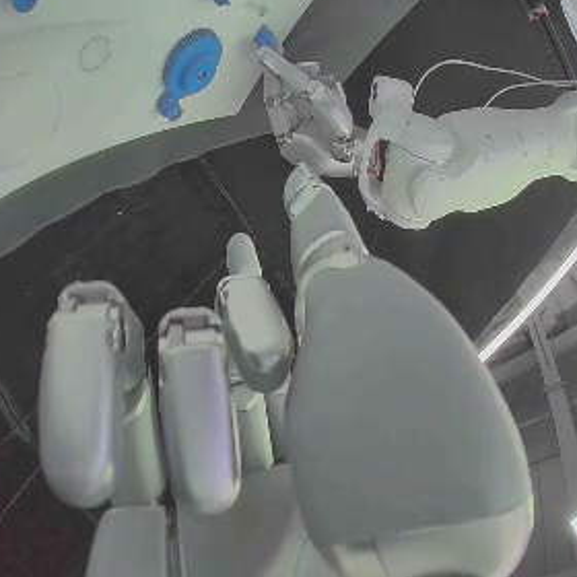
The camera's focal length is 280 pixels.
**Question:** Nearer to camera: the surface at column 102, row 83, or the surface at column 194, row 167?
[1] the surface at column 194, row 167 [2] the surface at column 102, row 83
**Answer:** [2]

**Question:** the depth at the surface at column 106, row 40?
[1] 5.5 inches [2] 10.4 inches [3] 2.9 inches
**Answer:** [1]

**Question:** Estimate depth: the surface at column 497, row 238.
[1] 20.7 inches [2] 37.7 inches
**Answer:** [2]

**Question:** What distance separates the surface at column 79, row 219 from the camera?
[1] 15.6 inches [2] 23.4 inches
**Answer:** [2]

